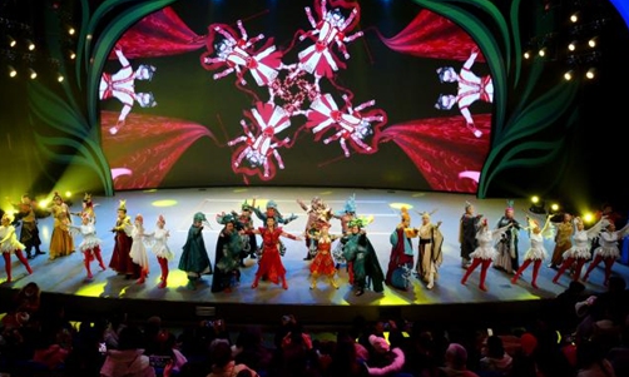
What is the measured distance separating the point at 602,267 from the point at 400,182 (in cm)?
656

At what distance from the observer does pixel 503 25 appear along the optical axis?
12586 mm

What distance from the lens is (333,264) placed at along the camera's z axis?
7.89m

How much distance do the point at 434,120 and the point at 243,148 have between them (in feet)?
16.3

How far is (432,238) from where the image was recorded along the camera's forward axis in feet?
25.6

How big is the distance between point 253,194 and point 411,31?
18.6ft

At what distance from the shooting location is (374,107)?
14.1 m

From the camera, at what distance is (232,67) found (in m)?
13.7

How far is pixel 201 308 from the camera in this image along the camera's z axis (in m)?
7.12

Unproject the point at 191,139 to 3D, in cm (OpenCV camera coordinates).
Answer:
(-325, -129, 1441)

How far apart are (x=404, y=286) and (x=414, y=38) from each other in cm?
776

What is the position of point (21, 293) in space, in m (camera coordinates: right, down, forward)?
(-3.30, 1.18, 6.22)

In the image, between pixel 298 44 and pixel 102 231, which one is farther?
pixel 298 44

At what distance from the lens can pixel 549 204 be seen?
493 inches

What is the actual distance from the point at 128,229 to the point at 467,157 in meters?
9.27

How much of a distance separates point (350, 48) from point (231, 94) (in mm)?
3226

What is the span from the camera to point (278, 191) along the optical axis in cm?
1459

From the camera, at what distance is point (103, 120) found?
13769mm

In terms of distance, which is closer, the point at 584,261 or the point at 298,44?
the point at 584,261

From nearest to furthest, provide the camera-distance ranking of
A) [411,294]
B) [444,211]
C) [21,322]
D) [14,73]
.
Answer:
[21,322], [411,294], [14,73], [444,211]

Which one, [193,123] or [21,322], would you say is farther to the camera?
[193,123]

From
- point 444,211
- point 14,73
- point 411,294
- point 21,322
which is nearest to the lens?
point 21,322

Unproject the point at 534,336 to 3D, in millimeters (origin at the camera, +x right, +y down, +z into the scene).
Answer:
(1935, 1295, 5023)
